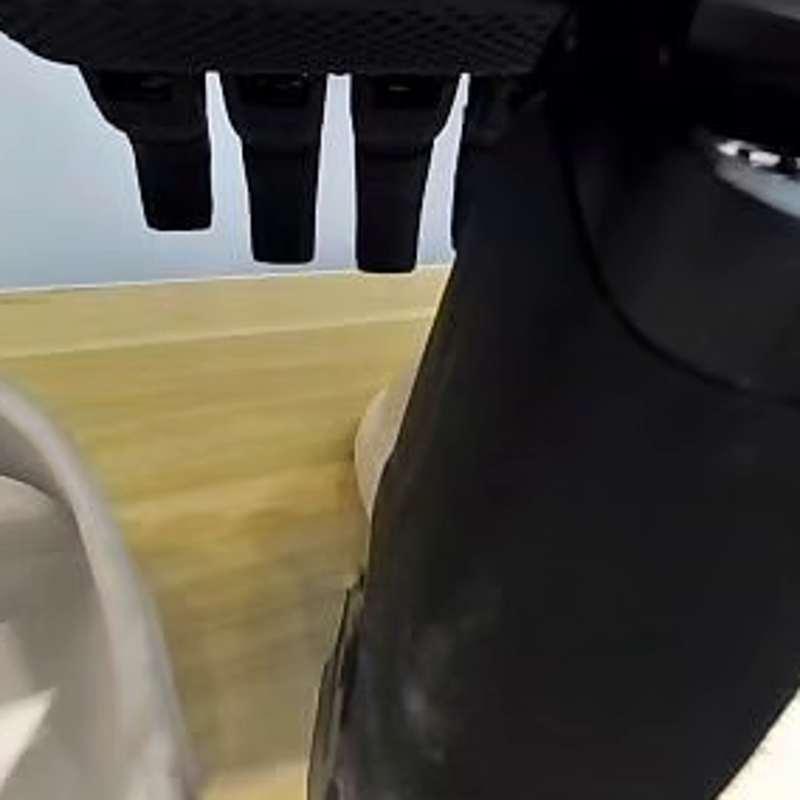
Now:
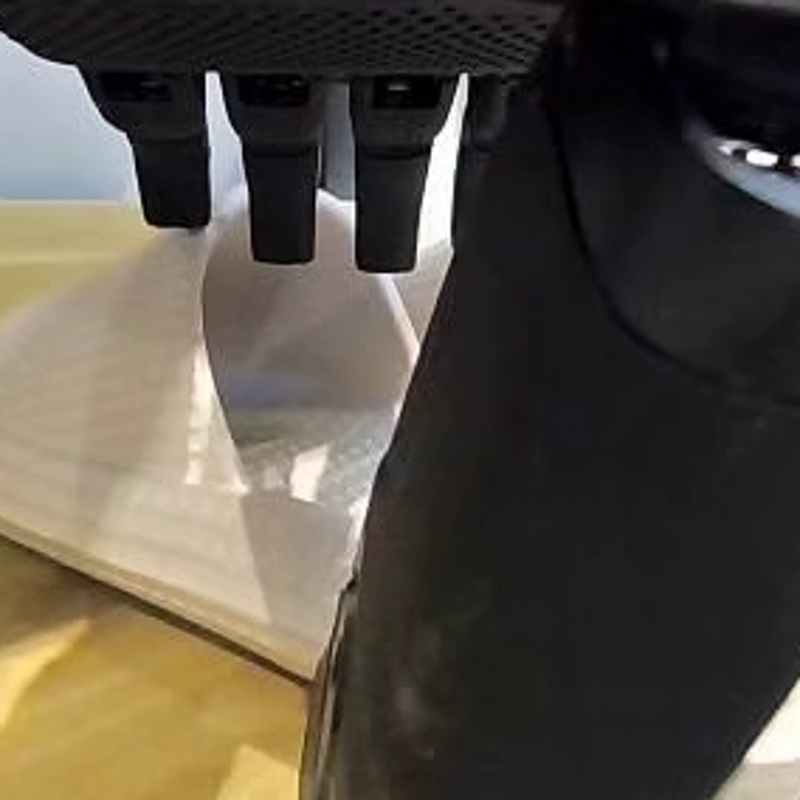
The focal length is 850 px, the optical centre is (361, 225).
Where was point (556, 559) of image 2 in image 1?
on the gripper
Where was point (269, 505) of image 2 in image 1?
out of view
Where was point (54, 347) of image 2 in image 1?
hidden
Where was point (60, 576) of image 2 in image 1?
hidden
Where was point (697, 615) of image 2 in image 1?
on the gripper
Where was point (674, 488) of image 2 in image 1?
on the gripper
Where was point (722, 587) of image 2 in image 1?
on the gripper
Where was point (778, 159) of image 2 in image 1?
on the gripper
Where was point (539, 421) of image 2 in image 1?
on the gripper
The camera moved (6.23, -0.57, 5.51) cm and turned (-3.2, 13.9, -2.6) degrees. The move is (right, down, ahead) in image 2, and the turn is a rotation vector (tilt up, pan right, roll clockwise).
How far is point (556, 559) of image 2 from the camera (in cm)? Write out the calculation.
Match in image 1: it moves with the camera, so can't triangulate
Estimated depth ≈ 6.5 cm
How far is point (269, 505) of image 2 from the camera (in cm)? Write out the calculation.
Match in image 1: out of view, so can't triangulate
Estimated depth ≈ 14.7 cm
